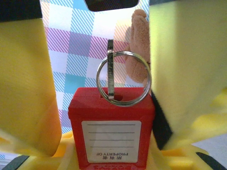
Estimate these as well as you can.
- farther from camera: the spot at (83, 21) or the red padlock at (112, 124)? Reply in plain English.
- The spot at (83, 21) is further away.
- What's the difference between how far the spot at (95, 33) is and how far the spot at (45, 87) is from the camera? Reply in plain English.
- The gap is 50.1 centimetres.
- What distance separates the spot at (141, 35) from the camera? Reply in plain English.
- Looks like 35.9 centimetres.
- need distance the red padlock at (112, 124) to the spot at (45, 87)
Reply in plain English.
- Just about 3.4 centimetres.
- How far off is the spot at (129, 152) from whoever took this picture? Reply in plain English.
- Roughly 6.5 centimetres from the viewpoint.
